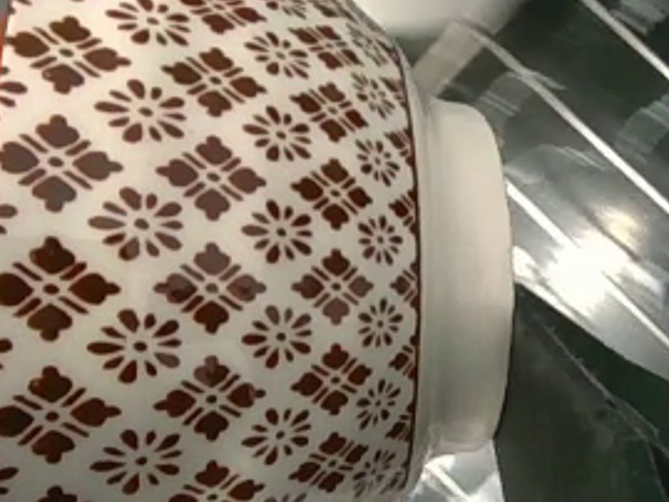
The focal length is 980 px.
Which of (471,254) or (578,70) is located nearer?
(471,254)

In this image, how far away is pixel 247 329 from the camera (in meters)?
0.10

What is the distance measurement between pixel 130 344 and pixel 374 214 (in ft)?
0.10

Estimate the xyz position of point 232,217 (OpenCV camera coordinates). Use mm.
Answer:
(-10, -3, 98)

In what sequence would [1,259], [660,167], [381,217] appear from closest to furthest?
[1,259]
[381,217]
[660,167]

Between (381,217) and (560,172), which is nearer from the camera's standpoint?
(381,217)

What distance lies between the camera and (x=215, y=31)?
0.10 m

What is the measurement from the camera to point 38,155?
91 mm

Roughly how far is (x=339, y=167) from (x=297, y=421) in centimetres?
2.7

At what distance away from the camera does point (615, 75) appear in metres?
0.32

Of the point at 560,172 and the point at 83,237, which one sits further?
the point at 560,172

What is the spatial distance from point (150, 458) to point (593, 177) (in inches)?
10.29

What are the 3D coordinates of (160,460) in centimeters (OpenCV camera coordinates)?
(-1.7, 2.0, 9.7)

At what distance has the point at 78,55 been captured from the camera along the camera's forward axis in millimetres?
96

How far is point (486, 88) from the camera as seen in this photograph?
1.107ft

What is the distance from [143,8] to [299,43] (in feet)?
0.06

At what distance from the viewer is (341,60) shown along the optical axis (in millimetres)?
115

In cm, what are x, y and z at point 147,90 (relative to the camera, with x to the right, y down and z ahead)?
(-1.9, -1.6, 9.7)

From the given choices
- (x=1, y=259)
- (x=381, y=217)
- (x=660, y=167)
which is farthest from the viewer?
(x=660, y=167)

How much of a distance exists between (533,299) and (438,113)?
2.9 centimetres

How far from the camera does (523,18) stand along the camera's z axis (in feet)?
1.07

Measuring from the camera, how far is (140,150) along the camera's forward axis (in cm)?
9.4

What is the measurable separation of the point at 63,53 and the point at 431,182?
0.05 metres
